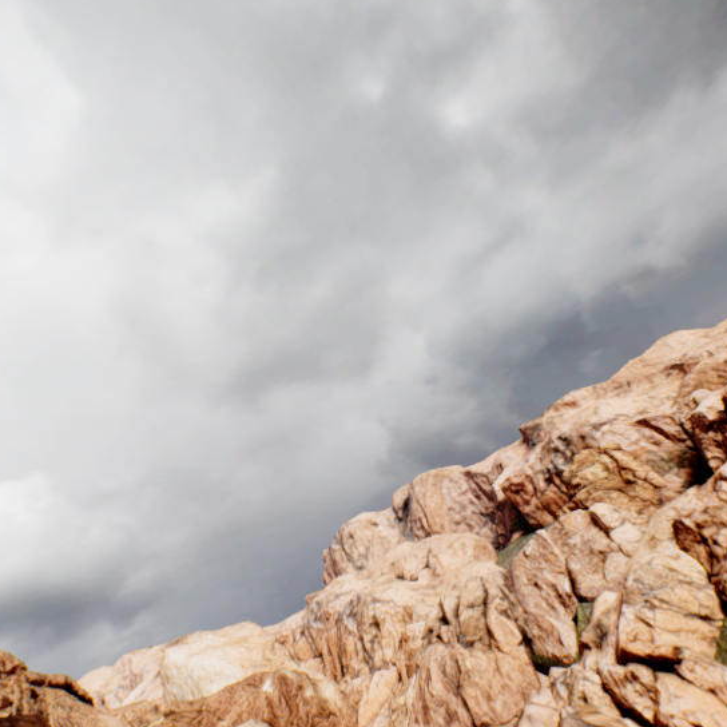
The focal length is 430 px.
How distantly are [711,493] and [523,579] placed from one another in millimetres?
15079

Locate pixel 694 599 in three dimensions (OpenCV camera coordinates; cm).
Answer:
(1899, 1359, 2408)

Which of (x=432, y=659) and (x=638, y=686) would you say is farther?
(x=432, y=659)

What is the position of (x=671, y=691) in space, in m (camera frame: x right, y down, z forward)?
(16.13, 17.21, 21.94)

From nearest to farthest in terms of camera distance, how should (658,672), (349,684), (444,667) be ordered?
1. (658,672)
2. (444,667)
3. (349,684)

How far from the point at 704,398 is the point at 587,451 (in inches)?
405

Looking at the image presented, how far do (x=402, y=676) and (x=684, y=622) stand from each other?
147 feet

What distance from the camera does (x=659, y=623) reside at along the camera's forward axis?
23.9m

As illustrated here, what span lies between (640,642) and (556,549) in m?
9.32

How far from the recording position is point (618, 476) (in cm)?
3664

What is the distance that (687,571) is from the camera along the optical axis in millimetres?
26002

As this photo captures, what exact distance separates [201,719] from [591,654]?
43.4 meters

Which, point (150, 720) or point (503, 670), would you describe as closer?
point (503, 670)

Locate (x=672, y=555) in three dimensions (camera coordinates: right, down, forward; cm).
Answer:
(2058, 1282, 2795)

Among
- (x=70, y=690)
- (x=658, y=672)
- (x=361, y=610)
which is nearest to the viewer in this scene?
(x=658, y=672)

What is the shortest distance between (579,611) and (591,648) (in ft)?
11.5

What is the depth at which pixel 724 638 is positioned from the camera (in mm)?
22327

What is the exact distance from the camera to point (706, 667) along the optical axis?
21564 mm

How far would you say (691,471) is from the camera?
33148 mm

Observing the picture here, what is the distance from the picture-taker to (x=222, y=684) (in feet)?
186

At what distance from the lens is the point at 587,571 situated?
3275cm

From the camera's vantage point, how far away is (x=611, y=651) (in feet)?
84.5

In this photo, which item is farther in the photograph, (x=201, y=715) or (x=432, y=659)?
(x=201, y=715)
